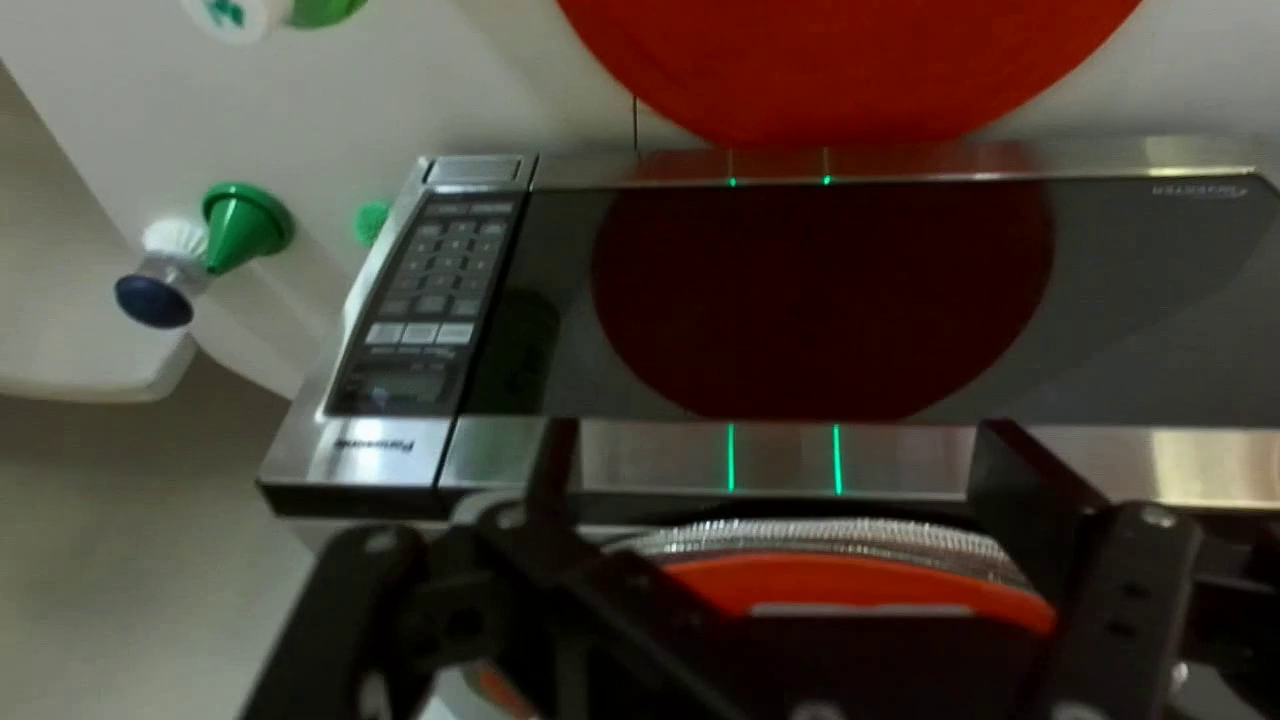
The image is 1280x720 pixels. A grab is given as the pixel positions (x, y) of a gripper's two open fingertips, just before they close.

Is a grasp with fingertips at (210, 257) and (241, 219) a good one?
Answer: Yes

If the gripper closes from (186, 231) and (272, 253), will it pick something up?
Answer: Yes

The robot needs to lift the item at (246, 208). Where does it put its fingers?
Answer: [[195, 222], [263, 267]]

